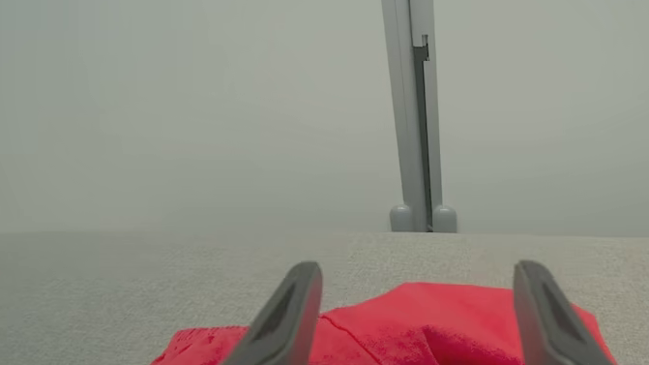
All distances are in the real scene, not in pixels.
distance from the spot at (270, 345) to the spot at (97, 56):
89.1 centimeters
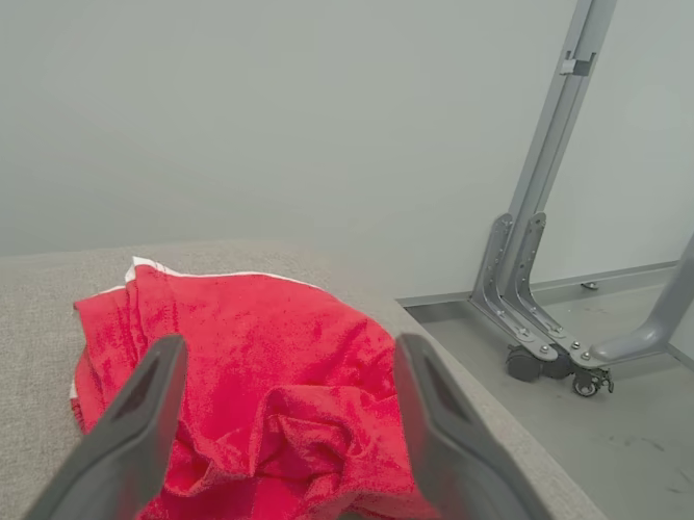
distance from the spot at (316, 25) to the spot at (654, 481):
76.0 centimeters
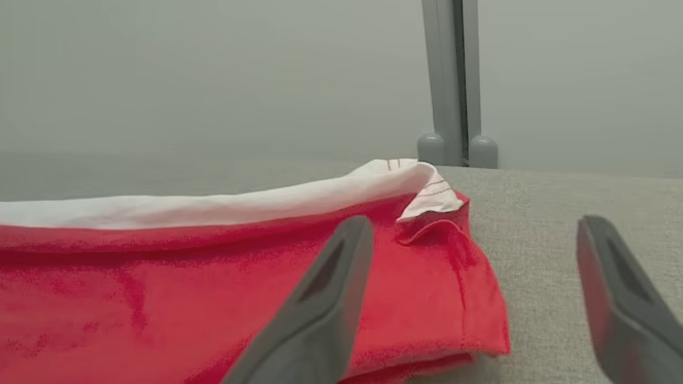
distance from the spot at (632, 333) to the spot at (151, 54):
82.9 centimeters
